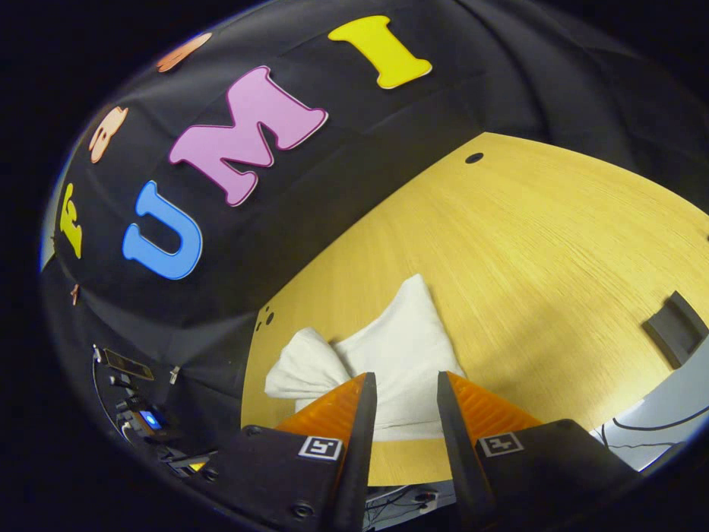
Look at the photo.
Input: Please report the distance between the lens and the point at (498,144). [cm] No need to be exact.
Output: 50 centimeters
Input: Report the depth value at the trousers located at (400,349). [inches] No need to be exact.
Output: 12 inches
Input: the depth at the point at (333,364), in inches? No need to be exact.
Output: 14 inches
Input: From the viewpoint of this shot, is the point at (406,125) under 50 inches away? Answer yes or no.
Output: yes
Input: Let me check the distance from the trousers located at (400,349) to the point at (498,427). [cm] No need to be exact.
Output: 24 centimeters
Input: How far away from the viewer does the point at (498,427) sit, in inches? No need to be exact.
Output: 3 inches
